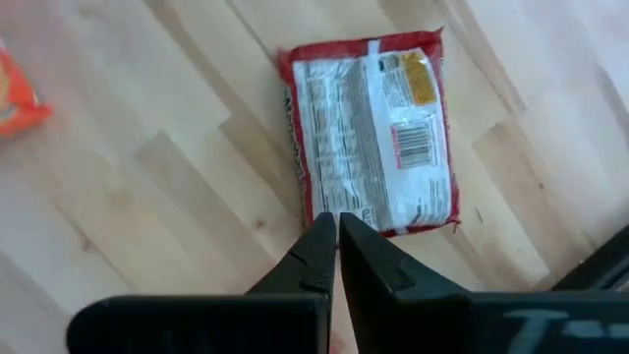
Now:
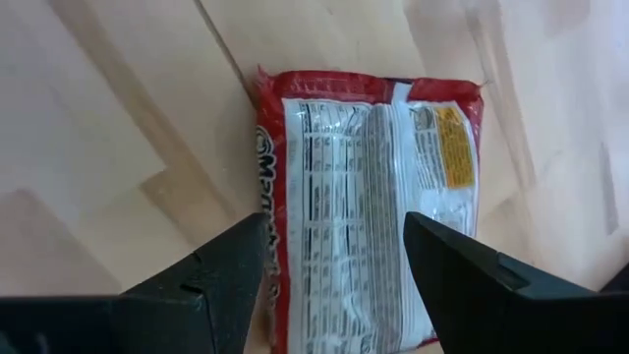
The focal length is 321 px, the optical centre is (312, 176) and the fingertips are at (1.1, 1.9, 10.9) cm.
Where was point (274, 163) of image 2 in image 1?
[291, 101]
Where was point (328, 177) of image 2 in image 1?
[324, 103]
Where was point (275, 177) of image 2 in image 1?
[293, 109]
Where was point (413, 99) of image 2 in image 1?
[385, 50]
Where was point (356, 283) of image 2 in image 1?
[353, 174]
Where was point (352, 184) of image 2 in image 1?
[344, 109]
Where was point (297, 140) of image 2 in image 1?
[302, 84]
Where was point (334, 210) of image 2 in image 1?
[329, 123]
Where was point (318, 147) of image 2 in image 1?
[316, 86]
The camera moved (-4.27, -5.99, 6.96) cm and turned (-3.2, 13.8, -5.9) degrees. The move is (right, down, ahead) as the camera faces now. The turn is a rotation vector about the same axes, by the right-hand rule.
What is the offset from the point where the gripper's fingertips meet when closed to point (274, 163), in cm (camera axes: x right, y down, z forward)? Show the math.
In image 1: (291, 101)
Lens distortion: small
With the camera's turn undone = (291, 101) rotated by (3.2, -13.8, 5.9) degrees = (219, 72)
Disparity in y = 72 - 163 = -91 px
Pixels from centre = 72 - 176 = -104 px
Depth = (focal length · move down - pixels from centre · move ahead) / disparity = (321 · (-5.99) - (-104) · 6.96) / (-91) = (-1922.79 - (-723.84)) / (-91) = -1198.95 / (-91) = 13.2 cm
Right of the camera = (x - centre x) · depth / focal length = (274 - 312) · 13.2 / 321 = -1.6 cm
Down from the camera = (y - centre y) · depth / focal length = (163 - 176) · 13.2 / 321 = -0.5 cm
Offset = (right, down, depth) - fingertips = (-1.6, -0.5, 13.2) - (1.1, 1.9, 10.9) = (-2.7, -2.4, 2.3) cm
Between the fingers? no
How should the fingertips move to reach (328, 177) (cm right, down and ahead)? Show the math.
In image 1: (324, 103)
Lens distortion: small
With the camera's turn undone = (324, 103) rotated by (3.2, -13.8, 5.9) degrees = (254, 80)
Disparity in y = 80 - 177 = -97 px
Pixels from centre = 80 - 176 = -96 px
Depth = (focal length · move down - pixels from centre · move ahead) / disparity = (321 · (-5.99) - (-96) · 6.96) / (-97) = (-1922.79 - (-668.16)) / (-97) = -1254.63 / (-97) = 12.9 cm
Right of the camera = (x - centre x) · depth / focal length = (328 - 312) · 12.9 / 321 = 0.6 cm
Down from the camera = (y - centre y) · depth / focal length = (177 - 176) · 12.9 / 321 = 0.0 cm
Offset = (right, down, depth) - fingertips = (0.6, 0.0, 12.9) - (1.1, 1.9, 10.9) = (-0.5, -1.9, 2.0) cm
Between the fingers? no
